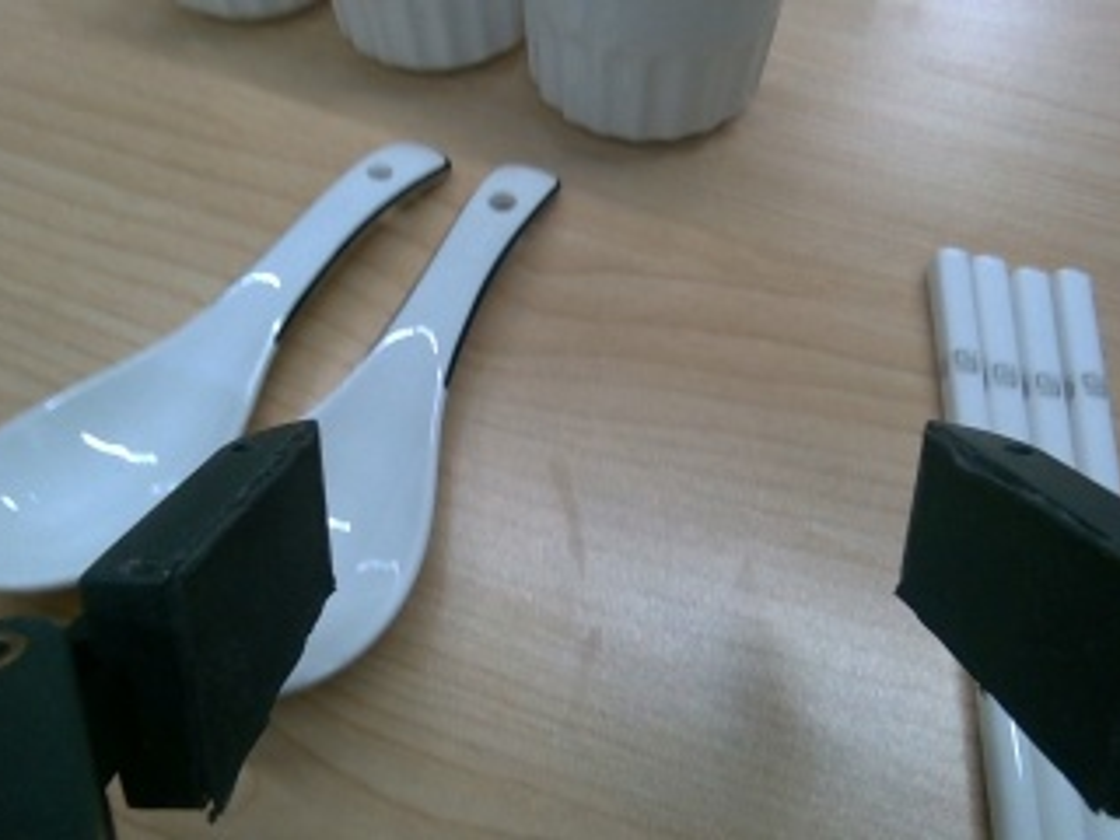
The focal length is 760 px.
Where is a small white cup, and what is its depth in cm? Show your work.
Location: (645, 64)
Edges: (533, 70), (761, 70)
Size in the image = 761 - 533 = 228 px
True size ≈ 5.6 cm
Distance = focal length · true size / size in the image = 760 · 5.6 / 228 = 18.7 cm
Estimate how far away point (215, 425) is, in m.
0.146
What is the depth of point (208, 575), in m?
0.068
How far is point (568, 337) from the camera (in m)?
0.167
